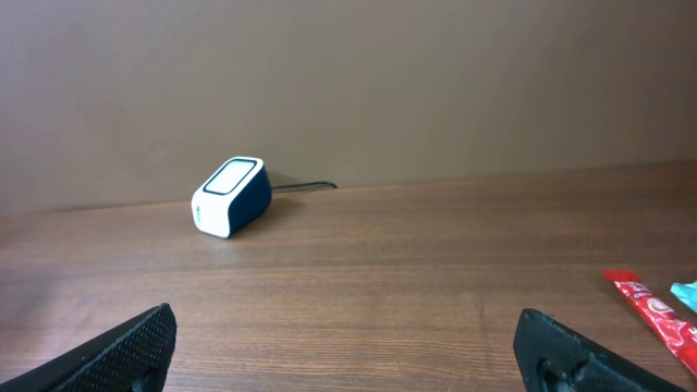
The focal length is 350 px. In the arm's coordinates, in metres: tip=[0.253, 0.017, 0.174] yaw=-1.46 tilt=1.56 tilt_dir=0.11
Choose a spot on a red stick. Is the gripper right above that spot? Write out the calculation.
Red stick: pixel (648, 310)
Where the gripper would land: below the image
Gap right in the image ≈ 0.232 m
Gap up in the image ≈ 0.156 m
Image right, in the arm's axes = (cos(yaw), sin(yaw)) = (cos(-1.46), sin(-1.46)) = (0.111, -0.994)
Image up, in the arm's axes = (-sin(yaw), cos(yaw)) = (0.994, 0.111)
Move = gap right × image right + gap up × image up = 0.232 × (0.111, -0.994) + 0.156 × (0.994, 0.111) = (0.181, -0.213) m
Target = tip + move = (0.253, 0.017) + (0.181, -0.213) = (0.434, -0.196) m
Length of the move = √(0.181² + (-0.213)²) = 0.280 m
Lined up (within 0.02 m)? 0.280 ≥ 0.02, so no
